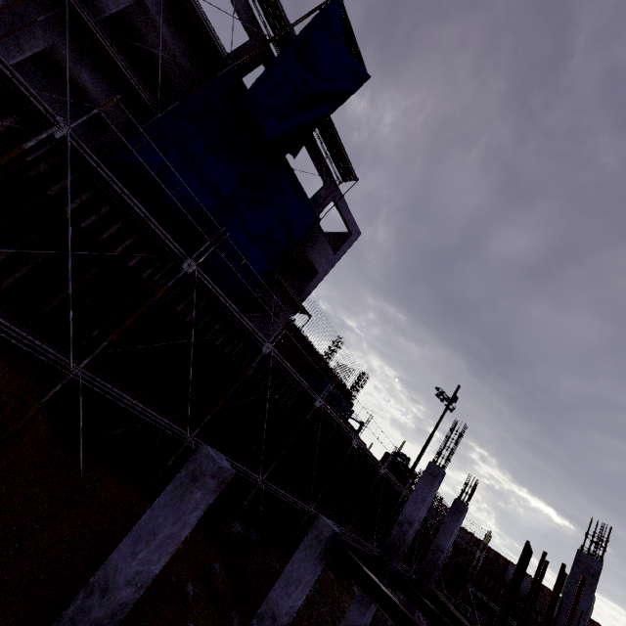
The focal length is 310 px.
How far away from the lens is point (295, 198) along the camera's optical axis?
16609 mm

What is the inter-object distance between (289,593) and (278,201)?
15.3m

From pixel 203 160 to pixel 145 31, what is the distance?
7.33m

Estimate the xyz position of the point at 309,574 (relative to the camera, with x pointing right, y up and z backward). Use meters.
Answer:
(-0.09, -7.07, -8.45)

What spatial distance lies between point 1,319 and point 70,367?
1.70m

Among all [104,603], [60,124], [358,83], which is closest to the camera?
[104,603]

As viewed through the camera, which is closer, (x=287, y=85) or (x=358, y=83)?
(x=287, y=85)

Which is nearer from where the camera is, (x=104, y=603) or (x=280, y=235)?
(x=104, y=603)

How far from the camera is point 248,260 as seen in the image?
15.5 metres

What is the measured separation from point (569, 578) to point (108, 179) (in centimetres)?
1688

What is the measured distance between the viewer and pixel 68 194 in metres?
7.02

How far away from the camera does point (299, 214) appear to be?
17.0 metres

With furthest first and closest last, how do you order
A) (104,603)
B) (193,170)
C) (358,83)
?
(358,83) > (193,170) > (104,603)

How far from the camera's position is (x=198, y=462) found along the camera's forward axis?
6039 millimetres

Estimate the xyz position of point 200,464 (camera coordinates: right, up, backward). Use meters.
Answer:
(-2.16, -2.89, -5.98)

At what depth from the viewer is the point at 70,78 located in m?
13.6

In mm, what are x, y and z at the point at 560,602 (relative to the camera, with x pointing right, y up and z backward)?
(4750, -5537, -5996)

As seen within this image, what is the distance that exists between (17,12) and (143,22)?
17.5 feet

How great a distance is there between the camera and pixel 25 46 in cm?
1064

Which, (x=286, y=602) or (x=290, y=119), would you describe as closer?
(x=286, y=602)

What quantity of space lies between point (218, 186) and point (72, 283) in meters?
7.48

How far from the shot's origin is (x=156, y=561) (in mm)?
5492

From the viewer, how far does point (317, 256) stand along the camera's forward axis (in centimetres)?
2058
